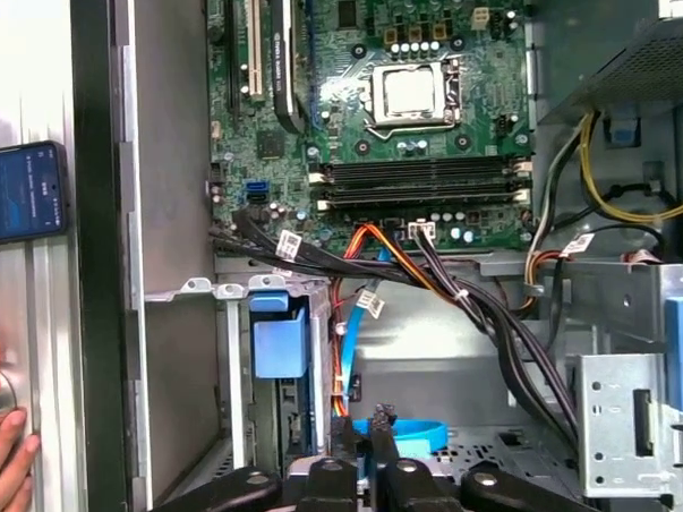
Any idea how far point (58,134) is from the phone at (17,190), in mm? 59 mm
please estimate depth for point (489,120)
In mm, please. 338 mm
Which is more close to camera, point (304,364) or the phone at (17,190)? point (304,364)
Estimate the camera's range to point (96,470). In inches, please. 7.7 in
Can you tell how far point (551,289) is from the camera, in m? 0.306 m
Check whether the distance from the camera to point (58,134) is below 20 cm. no
